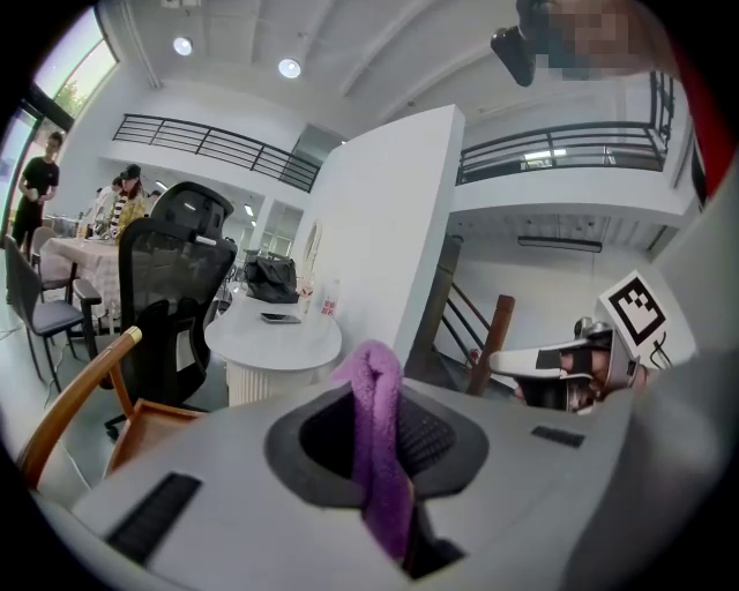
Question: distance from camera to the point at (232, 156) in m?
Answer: It's 2.48 m away.

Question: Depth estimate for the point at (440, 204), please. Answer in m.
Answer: Depth: 0.60 m.

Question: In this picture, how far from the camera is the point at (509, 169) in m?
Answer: The depth is 1.69 m.

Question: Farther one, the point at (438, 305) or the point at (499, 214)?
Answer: The point at (499, 214) is the farther one.

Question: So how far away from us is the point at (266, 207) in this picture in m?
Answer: I'd estimate 3.14 m.

